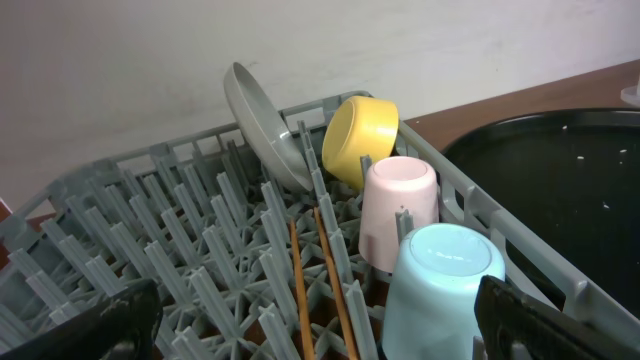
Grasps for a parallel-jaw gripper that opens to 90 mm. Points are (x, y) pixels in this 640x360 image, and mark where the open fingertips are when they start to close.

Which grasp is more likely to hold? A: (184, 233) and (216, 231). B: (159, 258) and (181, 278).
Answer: B

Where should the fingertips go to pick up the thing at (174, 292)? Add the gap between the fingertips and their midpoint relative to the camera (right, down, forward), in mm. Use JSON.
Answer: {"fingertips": [[149, 268], [183, 269]], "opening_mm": 38, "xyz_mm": [-143, 82, 299]}

